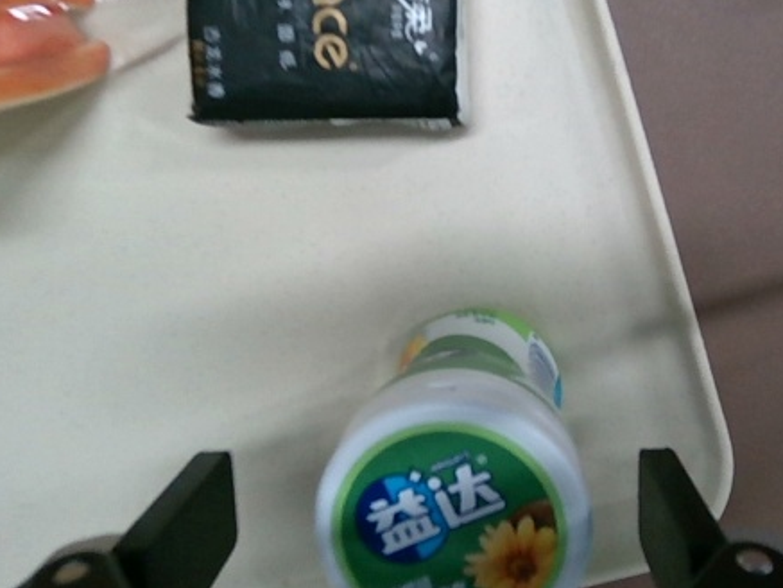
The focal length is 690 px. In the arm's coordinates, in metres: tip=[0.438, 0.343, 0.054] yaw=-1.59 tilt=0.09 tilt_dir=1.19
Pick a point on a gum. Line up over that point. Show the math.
Gum: pixel (456, 504)
Going straight down, the gripper lands at: (442, 457)
Offset right in the image ≈ 0.006 m
Offset up in the image ≈ 0.001 m
Image right, in the arm's axes = (cos(yaw), sin(yaw)) = (cos(-1.59), sin(-1.59)) = (-0.019, -1.000)
Image up, in the arm's axes = (-sin(yaw), cos(yaw)) = (1.000, -0.019)
Move = offset right * image right + offset up * image up = 0.006 * (-0.019, -1.000) + 0.001 * (1.000, -0.019) = (0.001, -0.006) m
New position = tip + move = (0.438, 0.343) + (0.001, -0.006) = (0.439, 0.337) m
Length of the move = sqrt(0.001^2 + (-0.006)^2) = 0.006 m
Lined up before the move (within 0.02 m)? 0.006 < 0.02, so yes
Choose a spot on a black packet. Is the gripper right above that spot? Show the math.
Black packet: pixel (325, 17)
Going straight down, the gripper lands at: (442, 457)
Offset right in the image ≈ -0.033 m
Offset up in the image ≈ 0.102 m
Image right, in the arm's axes = (cos(yaw), sin(yaw)) = (cos(-1.59), sin(-1.59)) = (-0.019, -1.000)
Image up, in the arm's axes = (-sin(yaw), cos(yaw)) = (1.000, -0.019)
Move = offset right * image right + offset up * image up = -0.033 * (-0.019, -1.000) + 0.102 * (1.000, -0.019) = (0.103, 0.031) m
New position = tip + move = (0.438, 0.343) + (0.103, 0.031) = (0.541, 0.374) m
Length of the move = sqrt(0.103^2 + 0.031^2) = 0.108 m
Lined up (within 0.02 m)? 0.108 >= 0.02, so no
